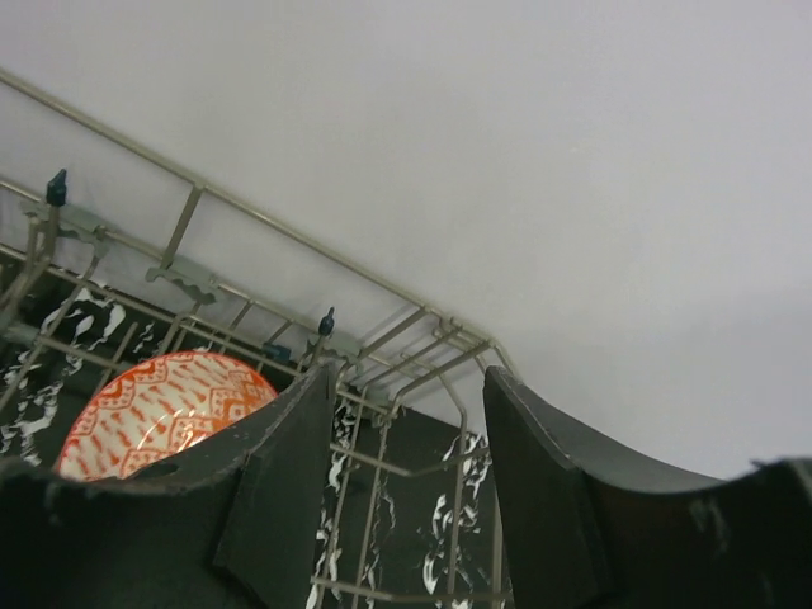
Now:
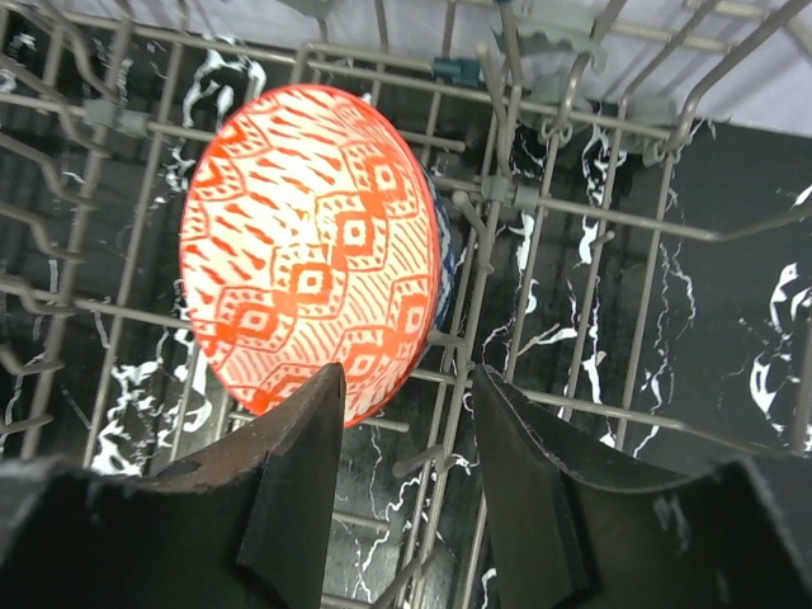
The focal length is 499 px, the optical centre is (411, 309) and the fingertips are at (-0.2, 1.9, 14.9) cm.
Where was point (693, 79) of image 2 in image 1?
[399, 384]
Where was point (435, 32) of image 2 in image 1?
[269, 329]
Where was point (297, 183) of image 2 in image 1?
[166, 405]
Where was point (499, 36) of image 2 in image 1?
[312, 345]
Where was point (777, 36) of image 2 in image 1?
[436, 377]
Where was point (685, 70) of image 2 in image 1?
[395, 379]
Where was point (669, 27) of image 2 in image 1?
[393, 362]
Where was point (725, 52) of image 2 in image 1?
[414, 378]
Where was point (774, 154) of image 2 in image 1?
[433, 430]
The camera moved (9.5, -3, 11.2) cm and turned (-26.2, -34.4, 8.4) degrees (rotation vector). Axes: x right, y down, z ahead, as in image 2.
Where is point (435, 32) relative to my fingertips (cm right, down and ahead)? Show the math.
In image 1: (269, 329)
Lens distortion: small
With the camera's turn undone = (269, 329) rotated by (26.2, 34.4, -8.4) degrees = (570, 78)
Shift in x = 570 - 435 = 135 px
Pixels from centre = 570 - 411 = 159 px
Depth = (focal length * move right - pixels from centre * move ahead) / shift = (499 * 9.5 - 159 * 11.2) / 135 = (4740.5 - 1780.8) / 135 = 2959.7 / 135 = 21.9 cm
Right of the camera: about 1.1 cm
Down from the camera: about -12.3 cm
From the fingertips = (right, down, depth) - fingertips = (1.1, -12.3, 21.9) - (-0.2, 1.9, 14.9) = (1.3, -14.2, 7.0) cm
Between the fingers? no
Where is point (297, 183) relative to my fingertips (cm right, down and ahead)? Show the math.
In image 1: (166, 405)
Lens distortion: small
With the camera's turn undone = (166, 405) rotated by (26.2, 34.4, -8.4) degrees = (485, 178)
Shift in x = 485 - 297 = 188 px
Pixels from centre = 485 - 411 = 74 px
Depth = (focal length * move right - pixels from centre * move ahead) / shift = (499 * 9.5 - 74 * 11.2) / 188 = (4740.5 - 828.8) / 188 = 3911.7 / 188 = 20.8 cm
Right of the camera = (x - centre x) * depth / focal length = (297 - 411) * 20.8 / 499 = -4.8 cm
Down from the camera = (y - centre y) * depth / focal length = (183 - 309) * 20.8 / 499 = -5.3 cm
From the fingertips = (right, down, depth) - fingertips = (-4.8, -5.3, 20.8) - (-0.2, 1.9, 14.9) = (-4.6, -7.2, 5.9) cm
Between the fingers? no
